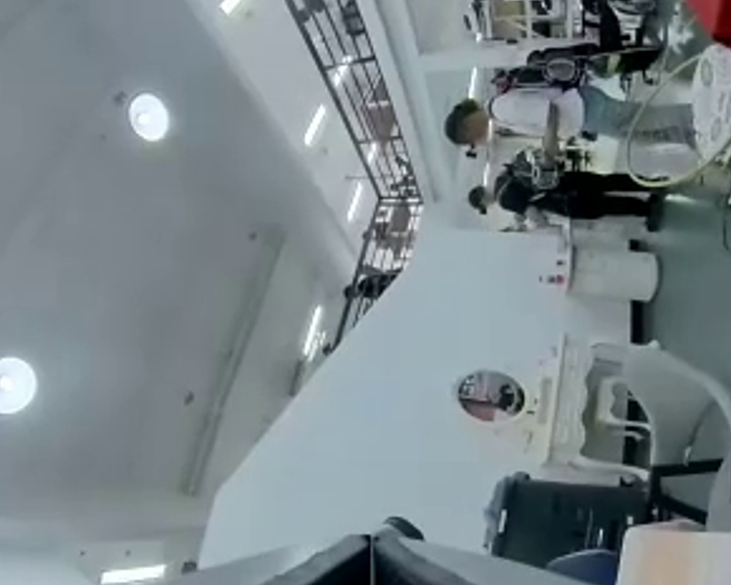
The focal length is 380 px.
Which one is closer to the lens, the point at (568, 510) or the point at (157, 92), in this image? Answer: the point at (568, 510)
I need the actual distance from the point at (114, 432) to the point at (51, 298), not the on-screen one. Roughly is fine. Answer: roughly 175 centimeters
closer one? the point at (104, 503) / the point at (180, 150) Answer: the point at (104, 503)
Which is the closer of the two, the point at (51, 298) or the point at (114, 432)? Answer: the point at (51, 298)
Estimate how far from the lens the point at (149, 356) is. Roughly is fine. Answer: roughly 447 centimeters
